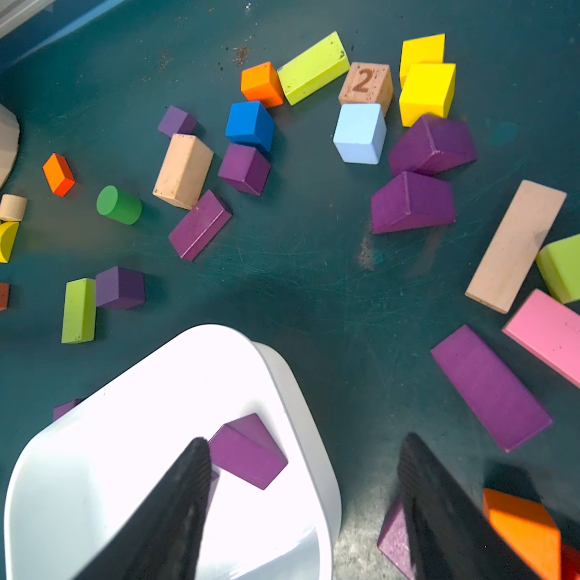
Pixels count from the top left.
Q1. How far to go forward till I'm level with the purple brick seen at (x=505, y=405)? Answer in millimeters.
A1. About 68 mm.

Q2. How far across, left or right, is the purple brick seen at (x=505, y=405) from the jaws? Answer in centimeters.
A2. 11.3 cm to the right.

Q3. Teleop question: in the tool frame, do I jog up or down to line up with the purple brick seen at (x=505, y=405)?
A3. Down.

